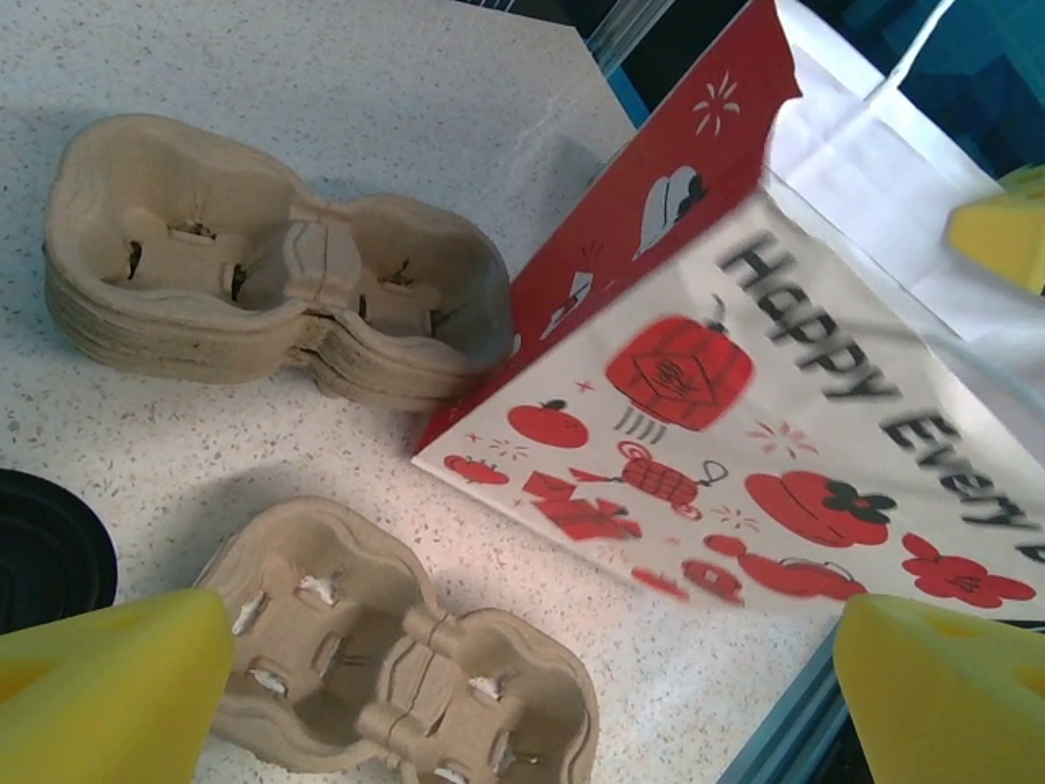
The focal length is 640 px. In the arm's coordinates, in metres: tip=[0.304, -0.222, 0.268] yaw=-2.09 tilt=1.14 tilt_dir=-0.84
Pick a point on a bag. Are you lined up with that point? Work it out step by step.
Bag: at (712, 415)
Spot straight below the gripper: (197, 729)
Offset right in the image ≈ 0.112 m
Offset up in the image ≈ 0.096 m
Image right, in the arm's axes = (cos(yaw), sin(yaw)) = (cos(-2.09), sin(-2.09)) = (-0.496, -0.868)
Image up, in the arm's axes = (-sin(yaw), cos(yaw)) = (0.868, -0.496)
Move = offset right × image right + offset up × image up = 0.112 × (-0.496, -0.868) + 0.096 × (0.868, -0.496) = (0.028, -0.145) m
Target = tip + move = (0.304, -0.222) + (0.028, -0.145) = (0.332, -0.367) m
Distance to move = √(0.028² + (-0.145)²) = 0.148 m
Lined up (within 0.02 m)? 0.148 ≥ 0.02, so no
